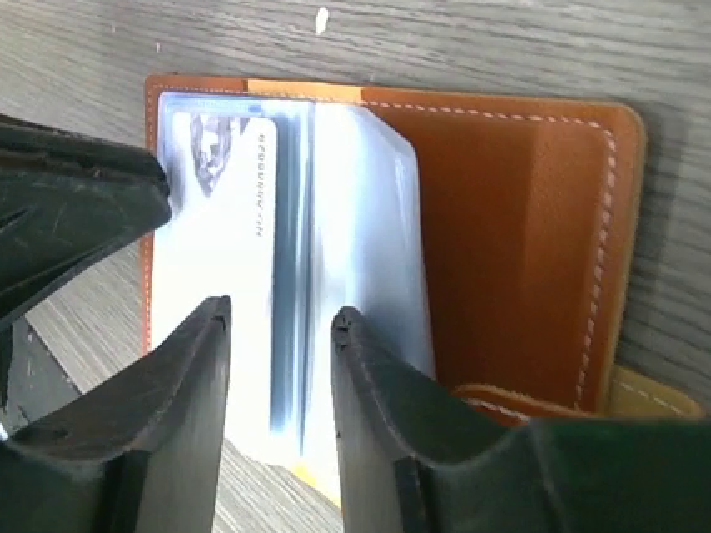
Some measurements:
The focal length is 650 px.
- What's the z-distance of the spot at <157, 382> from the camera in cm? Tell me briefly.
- Roughly 9.3 cm.
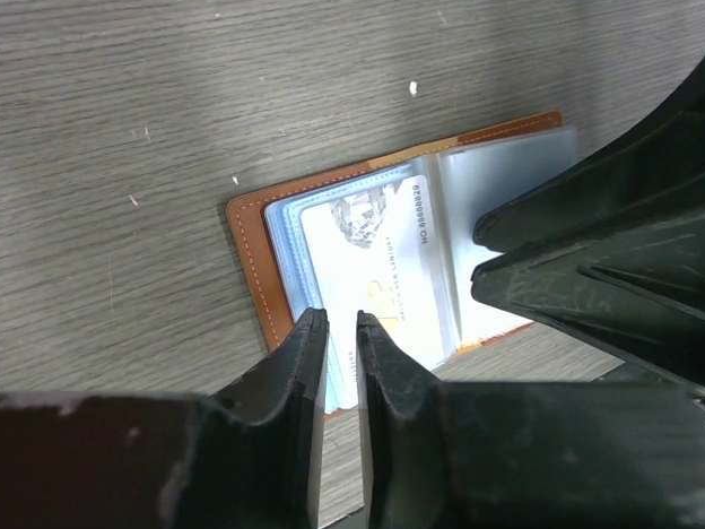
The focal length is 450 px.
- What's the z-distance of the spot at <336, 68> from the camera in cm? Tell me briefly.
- Roughly 16.5 cm.
